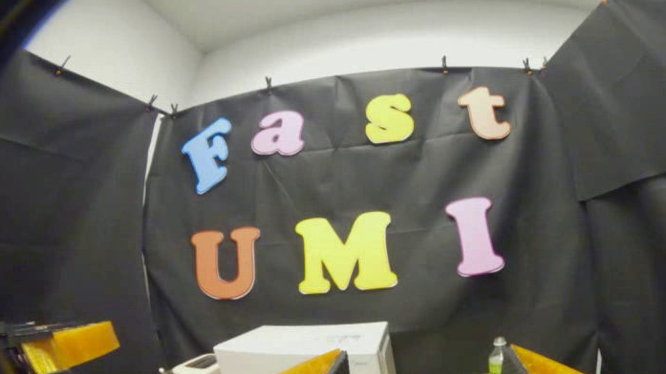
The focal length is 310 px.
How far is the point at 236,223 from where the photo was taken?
1.168 m

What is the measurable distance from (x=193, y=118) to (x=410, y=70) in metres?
1.034

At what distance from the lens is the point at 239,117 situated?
1339 millimetres

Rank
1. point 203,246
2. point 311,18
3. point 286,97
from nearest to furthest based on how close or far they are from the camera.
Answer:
point 203,246 → point 286,97 → point 311,18

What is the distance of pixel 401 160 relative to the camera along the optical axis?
1.109 metres

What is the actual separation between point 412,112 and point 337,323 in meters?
0.957

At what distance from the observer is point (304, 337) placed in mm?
729

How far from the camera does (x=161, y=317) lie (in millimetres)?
1004

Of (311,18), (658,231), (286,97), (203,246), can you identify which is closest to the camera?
(658,231)

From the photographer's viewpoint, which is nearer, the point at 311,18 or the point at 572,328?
the point at 572,328

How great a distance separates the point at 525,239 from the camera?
884 millimetres

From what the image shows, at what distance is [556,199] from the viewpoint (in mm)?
884

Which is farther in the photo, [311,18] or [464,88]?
[311,18]

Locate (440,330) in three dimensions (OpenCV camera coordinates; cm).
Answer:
(33.7, 54.1, 85.6)

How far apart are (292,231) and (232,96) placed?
813 millimetres

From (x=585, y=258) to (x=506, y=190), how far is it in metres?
0.415

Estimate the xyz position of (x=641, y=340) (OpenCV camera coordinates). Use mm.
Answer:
(866, 482, 418)

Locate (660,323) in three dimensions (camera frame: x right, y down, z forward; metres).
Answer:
(0.851, 0.388, 0.363)

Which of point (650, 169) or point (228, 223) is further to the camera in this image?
point (228, 223)

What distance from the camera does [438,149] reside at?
1088 millimetres

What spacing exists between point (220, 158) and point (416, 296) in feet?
3.350

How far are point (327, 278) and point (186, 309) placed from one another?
0.610 m

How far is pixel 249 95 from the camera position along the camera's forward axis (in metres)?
1.374
